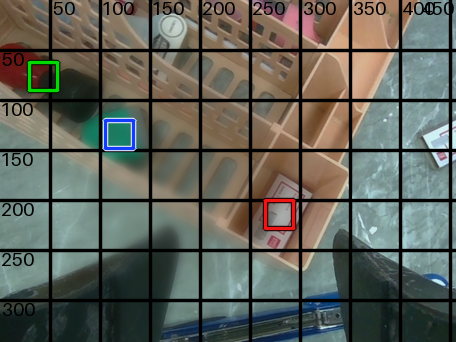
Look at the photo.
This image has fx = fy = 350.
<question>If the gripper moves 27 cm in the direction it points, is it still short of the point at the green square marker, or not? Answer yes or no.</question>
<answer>no</answer>
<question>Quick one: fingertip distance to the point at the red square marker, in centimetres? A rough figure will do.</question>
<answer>16</answer>
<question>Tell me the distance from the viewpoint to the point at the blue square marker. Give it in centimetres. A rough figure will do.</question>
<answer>29</answer>
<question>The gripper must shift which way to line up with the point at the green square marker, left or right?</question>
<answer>left</answer>
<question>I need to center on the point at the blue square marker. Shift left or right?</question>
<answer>left</answer>
